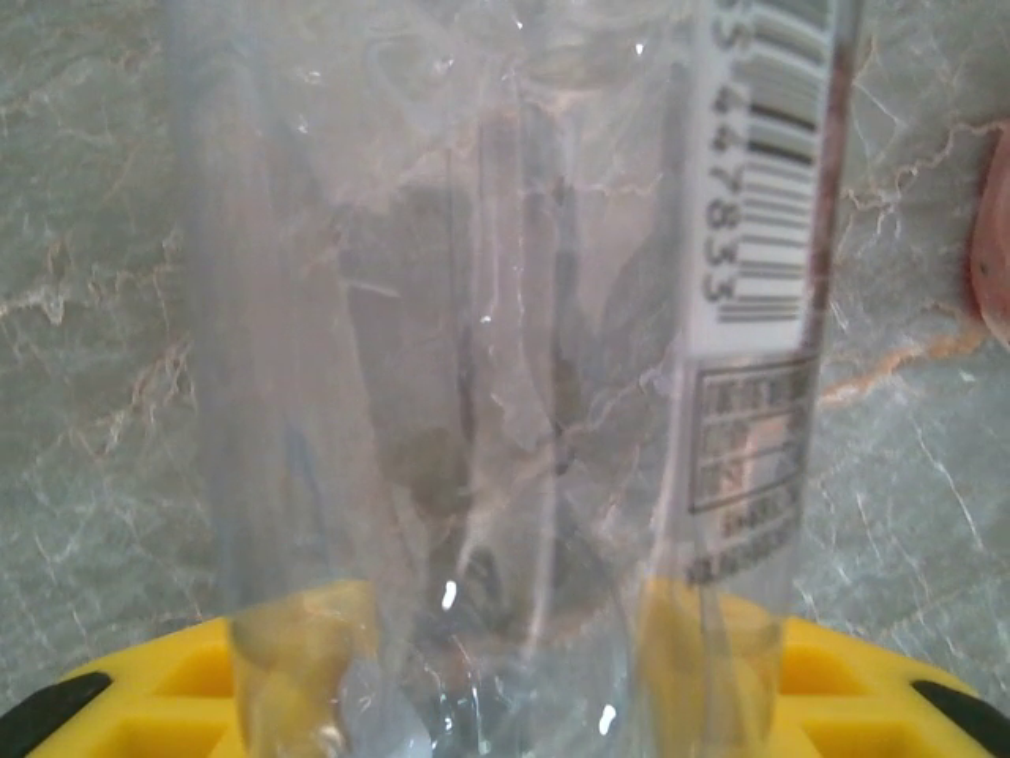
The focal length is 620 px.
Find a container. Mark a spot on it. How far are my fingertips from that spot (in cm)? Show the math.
Where the fingertips would meet: pixel (505, 610), depth: about 9.4 cm
Container: pixel (507, 240), depth: about 14.2 cm
Forward = object depth - fingertip depth = 14.2 - 9.4 = 4.8 cm
Right of the fingertips: about 0.1 cm
Down from the fingertips: about -6.6 cm
Distance = sqrt(forward^2 + right^2 + down^2) = sqrt(4.8^2 + 0.1^2 + (-6.6)^2) = 8.2 cm
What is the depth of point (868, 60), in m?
0.142
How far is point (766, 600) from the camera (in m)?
0.139
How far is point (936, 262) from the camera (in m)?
0.141
